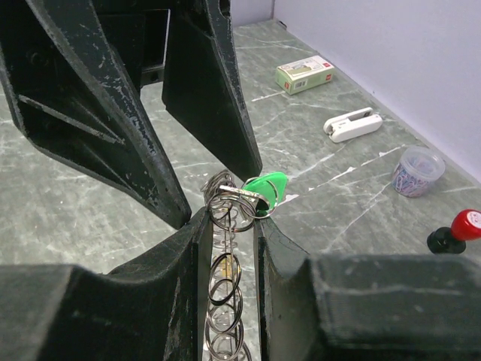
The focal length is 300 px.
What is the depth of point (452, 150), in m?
0.524
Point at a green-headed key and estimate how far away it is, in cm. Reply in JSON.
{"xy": [264, 186], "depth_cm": 13.1}
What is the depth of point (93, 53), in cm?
9.4
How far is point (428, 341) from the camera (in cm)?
2.8
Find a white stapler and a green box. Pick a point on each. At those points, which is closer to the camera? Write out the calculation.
White stapler: at (353, 125), depth ≈ 51.0 cm
Green box: at (304, 74), depth ≈ 58.2 cm
Depths: 51.0 < 58.2
Closer: white stapler
